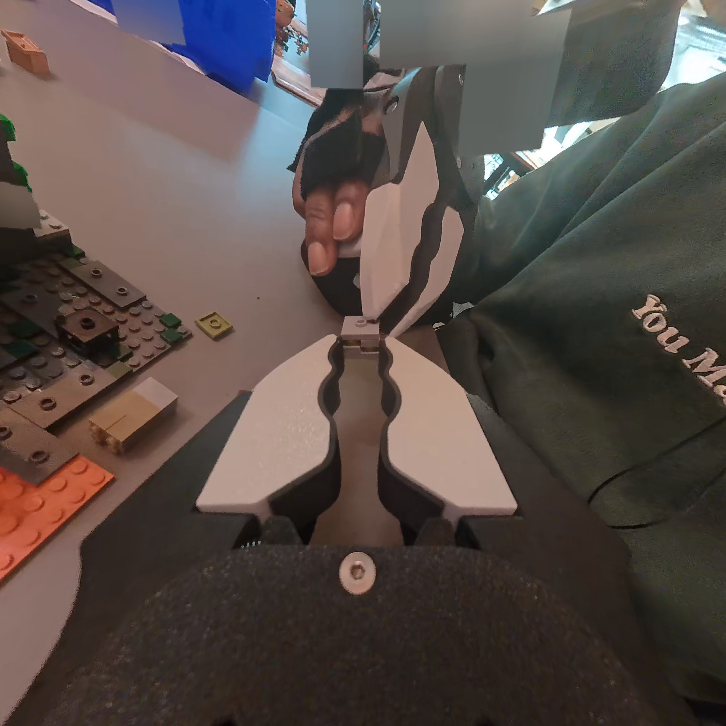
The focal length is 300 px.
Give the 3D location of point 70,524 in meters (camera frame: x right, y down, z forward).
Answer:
(-0.113, 0.062, 0.117)

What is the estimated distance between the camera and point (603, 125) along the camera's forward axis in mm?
3209

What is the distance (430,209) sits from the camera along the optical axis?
0.531 ft

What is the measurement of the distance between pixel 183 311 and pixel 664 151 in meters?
0.368

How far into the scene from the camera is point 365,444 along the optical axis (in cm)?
20.6

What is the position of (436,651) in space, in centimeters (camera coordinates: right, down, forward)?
(1.0, 3.9, 4.1)

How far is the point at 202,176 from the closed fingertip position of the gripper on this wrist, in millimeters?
256

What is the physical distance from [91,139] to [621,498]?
1.477 ft

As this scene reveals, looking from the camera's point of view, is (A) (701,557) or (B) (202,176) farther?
(B) (202,176)

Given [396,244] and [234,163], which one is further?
[234,163]

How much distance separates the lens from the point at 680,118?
0.226 meters

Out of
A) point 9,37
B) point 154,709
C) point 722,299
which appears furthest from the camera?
point 9,37

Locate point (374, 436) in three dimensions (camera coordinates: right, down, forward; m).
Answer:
(0.008, 0.052, 0.213)

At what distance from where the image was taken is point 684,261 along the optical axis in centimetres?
20.2

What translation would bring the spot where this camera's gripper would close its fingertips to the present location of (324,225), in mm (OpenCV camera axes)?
(-18, -60, 10)

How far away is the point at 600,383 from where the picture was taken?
8.63 inches

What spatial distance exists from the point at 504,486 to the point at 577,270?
254mm

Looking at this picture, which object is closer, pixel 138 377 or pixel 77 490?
pixel 77 490

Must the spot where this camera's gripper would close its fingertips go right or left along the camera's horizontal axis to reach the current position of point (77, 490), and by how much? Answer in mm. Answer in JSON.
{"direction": "left", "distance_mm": 111}

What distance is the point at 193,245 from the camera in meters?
0.227

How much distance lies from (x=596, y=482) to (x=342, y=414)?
0.553ft

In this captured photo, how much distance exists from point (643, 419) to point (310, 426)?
22.6cm

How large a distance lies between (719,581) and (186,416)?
11.33 inches

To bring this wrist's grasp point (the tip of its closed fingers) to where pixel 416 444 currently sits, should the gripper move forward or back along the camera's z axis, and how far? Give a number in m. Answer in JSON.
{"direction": "back", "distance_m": 0.066}

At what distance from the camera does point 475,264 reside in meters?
0.368

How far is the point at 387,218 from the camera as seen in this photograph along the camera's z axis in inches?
4.94

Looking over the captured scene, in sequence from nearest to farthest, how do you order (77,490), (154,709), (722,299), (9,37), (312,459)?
(154,709) → (312,459) → (77,490) → (722,299) → (9,37)
